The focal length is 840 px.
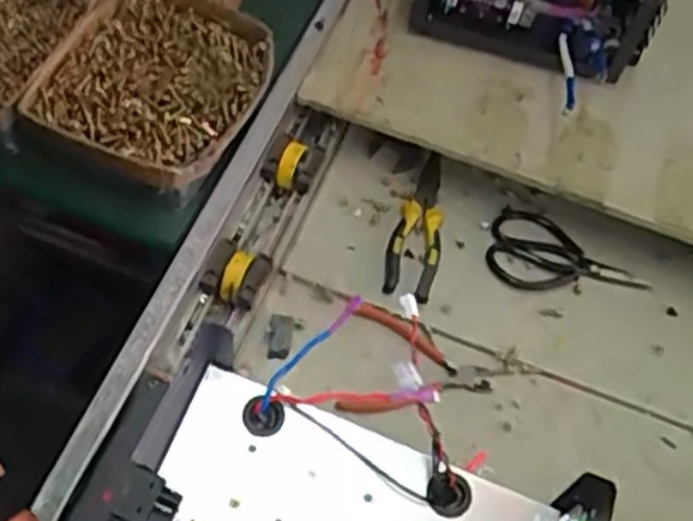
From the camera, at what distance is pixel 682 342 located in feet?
2.754

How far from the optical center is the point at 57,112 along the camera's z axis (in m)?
0.716

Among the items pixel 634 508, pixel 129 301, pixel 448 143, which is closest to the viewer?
pixel 634 508

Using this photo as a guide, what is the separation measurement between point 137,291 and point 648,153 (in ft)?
2.861

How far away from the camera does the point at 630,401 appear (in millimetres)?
802

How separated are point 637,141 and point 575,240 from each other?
115 millimetres

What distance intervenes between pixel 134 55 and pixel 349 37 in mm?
223

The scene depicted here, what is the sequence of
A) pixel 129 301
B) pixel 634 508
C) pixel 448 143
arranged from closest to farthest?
pixel 634 508
pixel 448 143
pixel 129 301

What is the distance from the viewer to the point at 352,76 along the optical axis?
2.755 feet

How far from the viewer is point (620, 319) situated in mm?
850

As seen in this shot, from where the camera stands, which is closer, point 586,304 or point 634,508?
point 634,508

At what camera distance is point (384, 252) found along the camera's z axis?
835mm

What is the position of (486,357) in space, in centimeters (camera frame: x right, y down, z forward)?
(13.1, 9.2, 79.8)

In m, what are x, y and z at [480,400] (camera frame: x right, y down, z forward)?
(0.122, 0.128, 0.777)

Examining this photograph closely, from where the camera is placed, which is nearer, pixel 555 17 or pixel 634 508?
pixel 634 508

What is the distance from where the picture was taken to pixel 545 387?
0.794 m

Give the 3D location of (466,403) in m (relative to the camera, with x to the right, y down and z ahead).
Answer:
(0.109, 0.131, 0.776)

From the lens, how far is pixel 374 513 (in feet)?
1.600

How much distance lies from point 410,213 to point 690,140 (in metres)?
0.279

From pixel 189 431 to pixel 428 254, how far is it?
39.6 cm

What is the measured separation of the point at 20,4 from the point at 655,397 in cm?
70.4

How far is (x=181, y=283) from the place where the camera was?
699 mm
